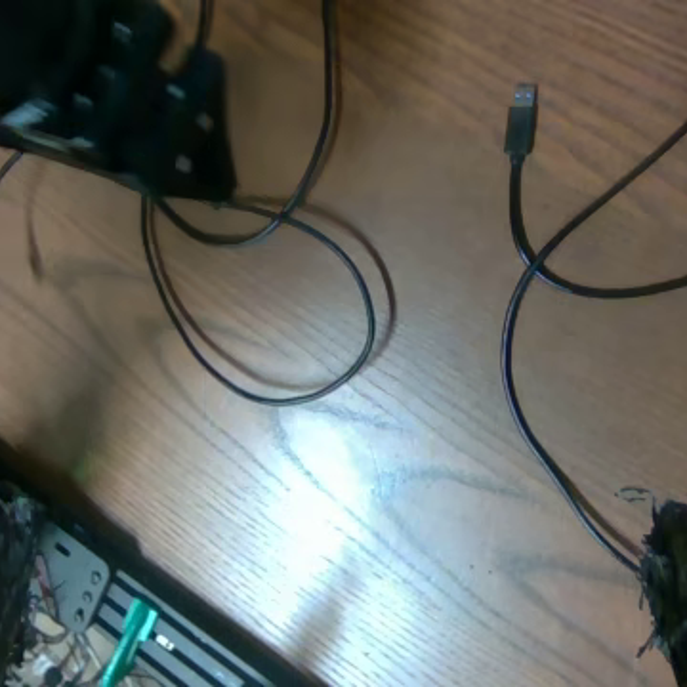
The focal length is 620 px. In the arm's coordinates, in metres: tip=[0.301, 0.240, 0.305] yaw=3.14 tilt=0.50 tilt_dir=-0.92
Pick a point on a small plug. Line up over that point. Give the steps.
Small plug: at (521, 117)
Going straight down, the gripper lands at: (482, 381)
Error right in the image ≈ 0.022 m
Error up in the image ≈ 0.160 m
Image right, in the arm's axes = (cos(yaw), sin(yaw)) = (cos(3.14), sin(3.14)) = (-1.000, 0.002)
Image up, in the arm's axes = (-sin(yaw), cos(yaw)) = (-0.002, -1.000)
Move = error right × image right + error up × image up = 0.022 × (-1.000, 0.002) + 0.160 × (-0.002, -1.000) = (-0.022, -0.160) m
Target = tip + move = (0.301, 0.240) + (-0.022, -0.160) = (0.279, 0.080) m
Length of the move = √((-0.022)² + (-0.160)²) = 0.162 m
Lined up already (within 0.02 m)? 0.162 ≥ 0.02, so no
